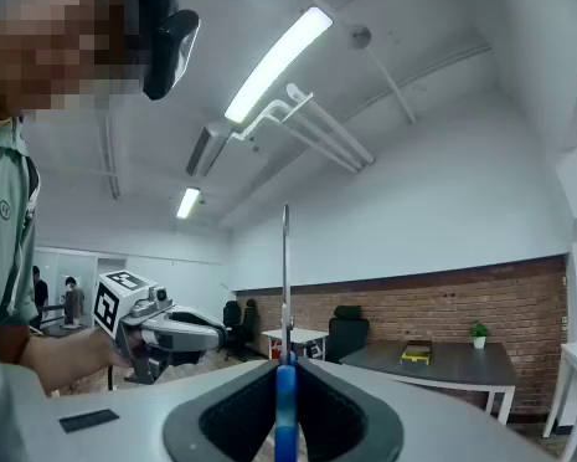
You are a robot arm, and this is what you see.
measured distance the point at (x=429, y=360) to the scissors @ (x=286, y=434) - 1.51 m
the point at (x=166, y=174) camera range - 2.92 m
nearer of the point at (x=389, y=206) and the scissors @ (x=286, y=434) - The scissors @ (x=286, y=434)
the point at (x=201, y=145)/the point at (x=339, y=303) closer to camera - The point at (x=201, y=145)
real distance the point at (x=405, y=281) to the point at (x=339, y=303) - 0.85 m
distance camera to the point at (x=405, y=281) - 1.64 m
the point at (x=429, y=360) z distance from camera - 0.91 m
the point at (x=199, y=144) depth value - 1.84 m
